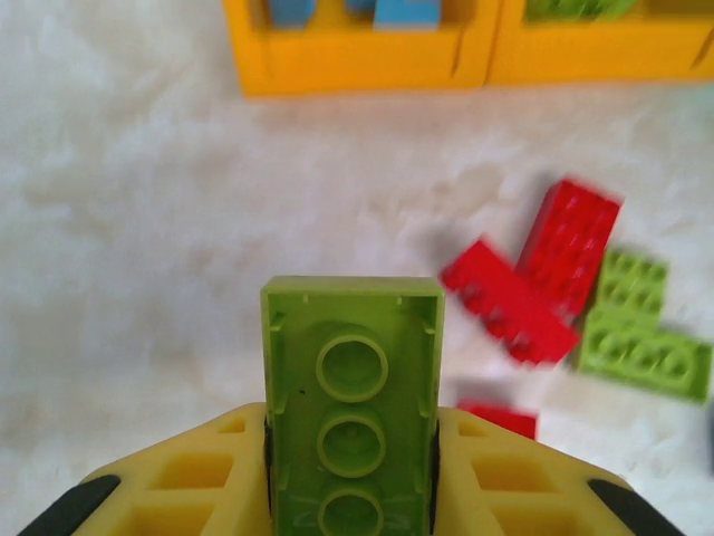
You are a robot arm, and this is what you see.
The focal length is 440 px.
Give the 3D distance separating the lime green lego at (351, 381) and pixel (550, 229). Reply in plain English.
It's about 6.7 in.
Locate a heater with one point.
This image doesn't seem to have a heater in it.
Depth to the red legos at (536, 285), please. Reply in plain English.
It's 8.2 in away.
